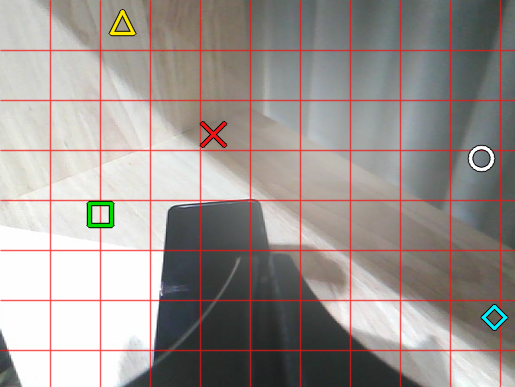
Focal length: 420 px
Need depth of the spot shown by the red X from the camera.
17.6in
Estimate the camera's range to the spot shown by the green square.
13.9in
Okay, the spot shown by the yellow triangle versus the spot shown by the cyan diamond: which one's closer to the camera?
The spot shown by the cyan diamond
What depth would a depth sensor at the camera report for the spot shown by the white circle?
12.9in
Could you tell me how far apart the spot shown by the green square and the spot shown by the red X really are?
5.9in
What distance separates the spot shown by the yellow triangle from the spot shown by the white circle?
12.2in
